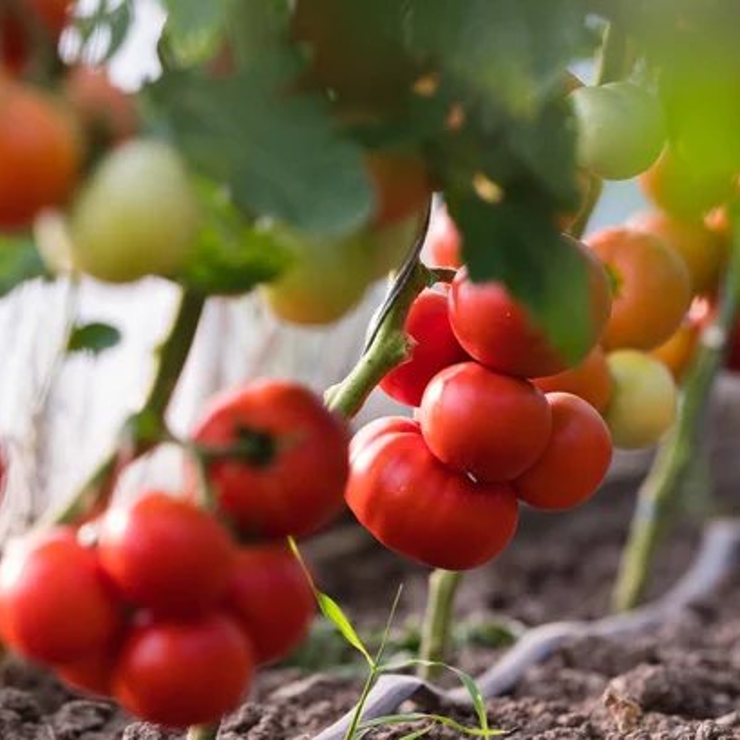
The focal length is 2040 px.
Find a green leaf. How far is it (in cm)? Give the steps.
Location: (268, 145)
Edges: (163, 76), (370, 212)
Apparent size = √((370 - 163)² + (212 - 76)²) = 248 px
Physical size ≈ 10.5 cm
Distance from the camera = focal length · physical size / apparent size = 2040 · 10.5 / 248 = 86.4 cm
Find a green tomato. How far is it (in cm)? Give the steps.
Location: (134, 214)
Edges: (100, 279), (170, 147)
Apparent size = √((170 - 100)² + (279 - 147)²) = 149 px
Physical size ≈ 6.2 cm
Distance from the camera = focal length · physical size / apparent size = 2040 · 6.2 / 149 = 84.9 cm
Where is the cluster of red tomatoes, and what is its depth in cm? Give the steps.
Location: (185, 569)
Edges: (62, 677), (344, 431)
Apparent size = √((344 - 62)² + (677 - 431)²) = 374 px
Physical size ≈ 16.6 cm
Distance from the camera = focal length · physical size / apparent size = 2040 · 16.6 / 374 = 90.5 cm
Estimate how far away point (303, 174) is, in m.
0.86
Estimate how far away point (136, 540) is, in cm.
87.6
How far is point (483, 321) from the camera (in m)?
1.12
